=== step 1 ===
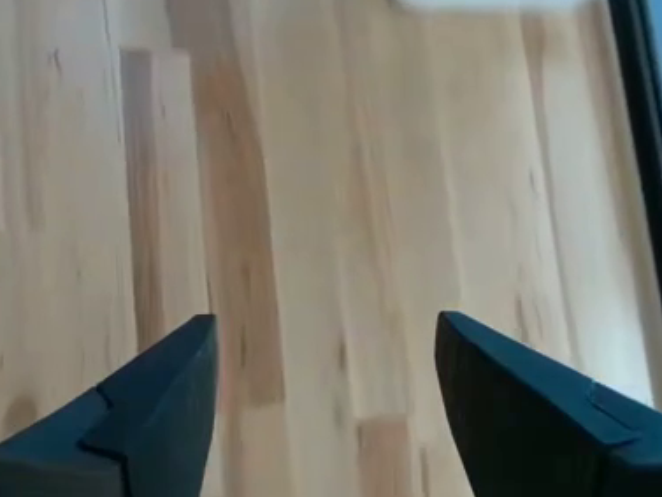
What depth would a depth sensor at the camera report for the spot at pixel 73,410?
6.6 centimeters

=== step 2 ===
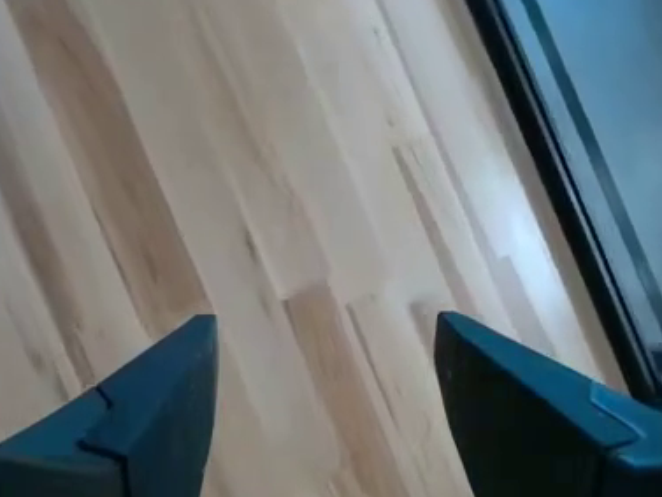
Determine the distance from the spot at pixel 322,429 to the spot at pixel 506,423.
31.3 centimeters

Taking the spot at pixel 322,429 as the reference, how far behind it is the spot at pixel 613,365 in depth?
14.7 centimeters

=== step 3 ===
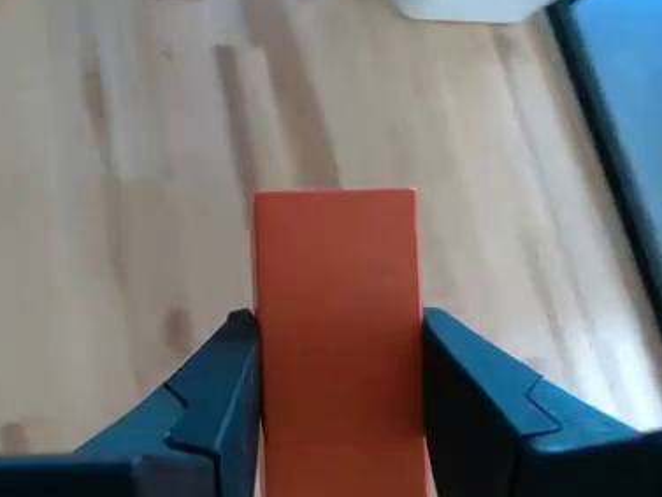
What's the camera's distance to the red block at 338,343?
9.6 centimeters

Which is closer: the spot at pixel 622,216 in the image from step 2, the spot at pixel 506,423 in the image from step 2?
the spot at pixel 506,423 in the image from step 2

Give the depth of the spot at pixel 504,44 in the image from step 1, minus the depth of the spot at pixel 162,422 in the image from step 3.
39.4 centimeters

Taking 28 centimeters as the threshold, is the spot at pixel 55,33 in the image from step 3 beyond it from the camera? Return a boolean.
true

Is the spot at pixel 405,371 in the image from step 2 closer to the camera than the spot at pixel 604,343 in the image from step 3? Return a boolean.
true

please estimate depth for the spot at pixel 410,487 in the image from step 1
38.3 centimeters

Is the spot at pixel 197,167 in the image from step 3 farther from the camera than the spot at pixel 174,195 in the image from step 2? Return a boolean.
true

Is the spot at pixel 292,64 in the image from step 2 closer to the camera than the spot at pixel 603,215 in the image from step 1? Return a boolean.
true

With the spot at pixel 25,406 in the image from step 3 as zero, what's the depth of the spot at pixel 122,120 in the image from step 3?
7.7 centimeters

